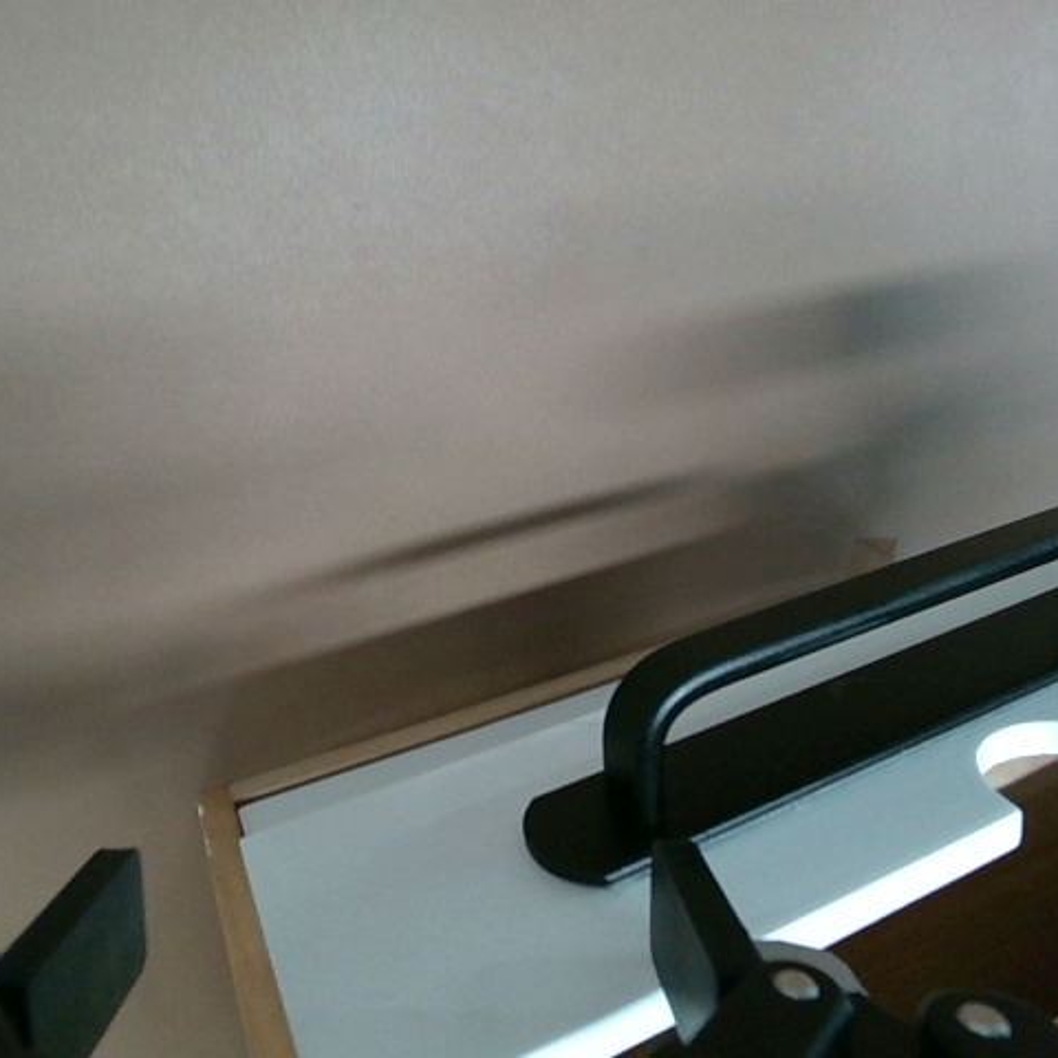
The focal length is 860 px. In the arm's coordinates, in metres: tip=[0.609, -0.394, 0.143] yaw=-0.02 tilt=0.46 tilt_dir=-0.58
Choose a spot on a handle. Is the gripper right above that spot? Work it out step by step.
Handle: at (688, 671)
Going straight down, the gripper lands at: (252, 593)
Gap right in the image: about 0.096 m
Gap up in the image: about 0.002 m
Image right, in the arm's axes = (cos(yaw), sin(yaw)) = (cos(-0.02), sin(-0.02)) = (1.000, -0.020)
Image up, in the arm's axes = (-sin(yaw), cos(yaw)) = (0.020, 1.000)
Move = gap right * image right + gap up * image up = 0.096 * (1.000, -0.020) + 0.002 * (0.020, 1.000) = (0.096, 0.000) m
Target = tip + move = (0.609, -0.394) + (0.096, 0.000) = (0.705, -0.394) m
Distance to move = sqrt(0.096^2 + 0.000^2) = 0.096 m
Lined up (within 0.02 m)? 0.096 >= 0.02, so no
